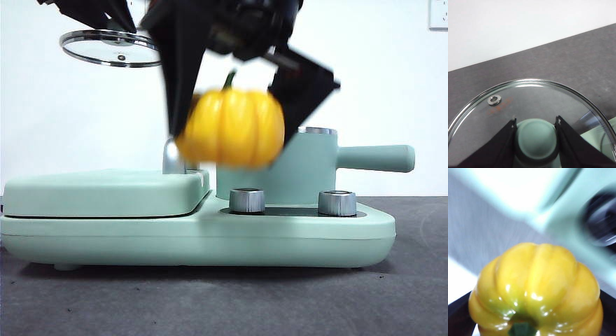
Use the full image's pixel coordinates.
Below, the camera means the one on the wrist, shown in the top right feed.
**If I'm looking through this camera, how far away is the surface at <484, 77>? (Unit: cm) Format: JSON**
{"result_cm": 52.9}

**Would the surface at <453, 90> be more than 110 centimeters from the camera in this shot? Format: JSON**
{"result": false}

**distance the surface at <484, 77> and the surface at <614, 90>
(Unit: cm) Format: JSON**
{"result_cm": 42.3}

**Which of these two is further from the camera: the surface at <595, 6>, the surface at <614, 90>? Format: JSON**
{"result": "surface at <595, 6>"}

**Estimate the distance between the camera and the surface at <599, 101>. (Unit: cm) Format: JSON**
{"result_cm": 48.1}

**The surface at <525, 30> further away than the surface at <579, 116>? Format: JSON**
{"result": true}

